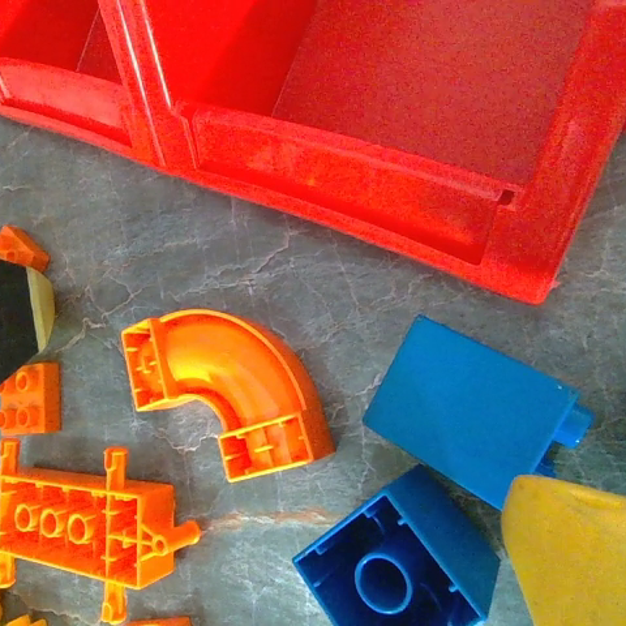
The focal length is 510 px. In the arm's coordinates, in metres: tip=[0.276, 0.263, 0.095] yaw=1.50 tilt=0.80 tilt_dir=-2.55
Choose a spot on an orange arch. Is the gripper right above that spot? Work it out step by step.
Orange arch: pixel (221, 391)
Where the gripper would land: (383, 453)
Error right in the picture ~ -0.052 m
Error up in the picture ~ 0.018 m
Picture right, in the arm's axes = (cos(yaw), sin(yaw)) = (cos(1.50), sin(1.50)) = (0.071, 0.997)
Picture up, in the arm's axes = (-sin(yaw), cos(yaw)) = (-0.997, 0.071)
Move = error right * picture right + error up * picture up = -0.052 * (0.071, 0.997) + 0.018 * (-0.997, 0.071) = (-0.022, -0.051) m
Target = tip + move = (0.276, 0.263) + (-0.022, -0.051) = (0.254, 0.212) m
Length of the move = sqrt((-0.022)**2 + (-0.051)**2) = 0.056 m
Lined up (within 0.02 m)? 0.056 >= 0.02, so no
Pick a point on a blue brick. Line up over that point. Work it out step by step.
Blue brick: pixel (399, 575)
Where the gripper would land: (383, 453)
Error right in the picture ~ 0.013 m
Error up in the picture ~ -0.025 m
Picture right, in the arm's axes = (cos(yaw), sin(yaw)) = (cos(1.50), sin(1.50)) = (0.071, 0.997)
Picture up, in the arm's axes = (-sin(yaw), cos(yaw)) = (-0.997, 0.071)
Move = error right * picture right + error up * picture up = 0.013 * (0.071, 0.997) + (-0.025) * (-0.997, 0.071) = (0.026, 0.011) m
Target = tip + move = (0.276, 0.263) + (0.026, 0.011) = (0.302, 0.274) m
Length of the move = sqrt(0.026**2 + 0.011**2) = 0.028 m
Lined up already (within 0.02 m)? 0.028 >= 0.02, so no
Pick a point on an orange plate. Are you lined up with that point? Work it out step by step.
Orange plate: pixel (85, 521)
Where the gripper would land: (383, 453)
Error right in the picture ~ -0.106 m
Error up in the picture ~ -0.030 m
Picture right, in the arm's axes = (cos(yaw), sin(yaw)) = (cos(1.50), sin(1.50)) = (0.071, 0.997)
Picture up, in the arm's axes = (-sin(yaw), cos(yaw)) = (-0.997, 0.071)
Move = error right * picture right + error up * picture up = -0.106 * (0.071, 0.997) + (-0.030) * (-0.997, 0.071) = (0.022, -0.108) m
Target = tip + move = (0.276, 0.263) + (0.022, -0.108) = (0.298, 0.155) m
Length of the move = sqrt(0.022**2 + (-0.108)**2) = 0.110 m
Lined up (within 0.02 m)? 0.110 >= 0.02, so no
